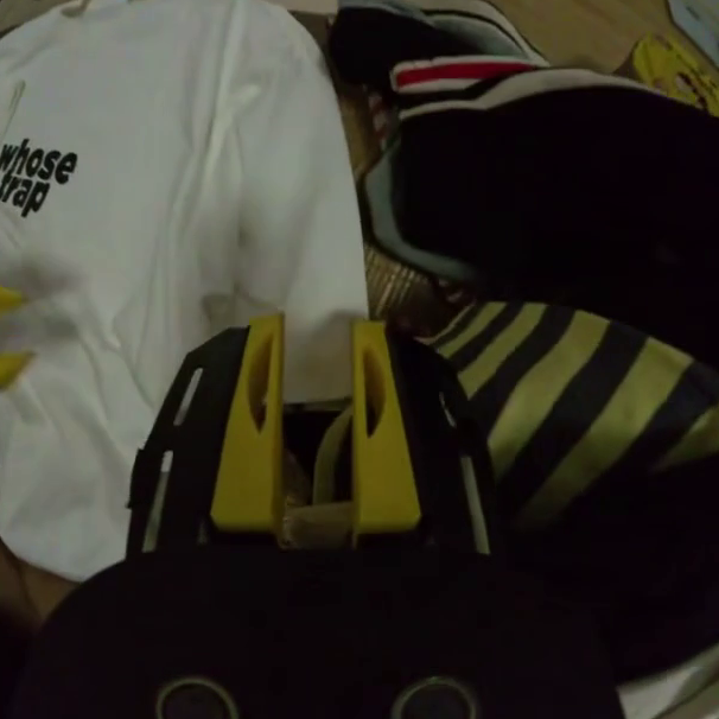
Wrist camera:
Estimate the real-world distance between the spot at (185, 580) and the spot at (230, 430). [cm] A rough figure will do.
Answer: Around 4 centimeters.
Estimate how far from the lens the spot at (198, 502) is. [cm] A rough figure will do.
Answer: Roughly 6 centimeters.
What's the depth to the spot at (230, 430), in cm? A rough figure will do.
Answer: About 8 centimeters from the camera.
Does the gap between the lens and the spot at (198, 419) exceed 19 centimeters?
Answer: nope
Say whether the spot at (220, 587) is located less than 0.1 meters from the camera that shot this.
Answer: yep
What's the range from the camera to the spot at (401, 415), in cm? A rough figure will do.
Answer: Somewhere near 8 centimeters.
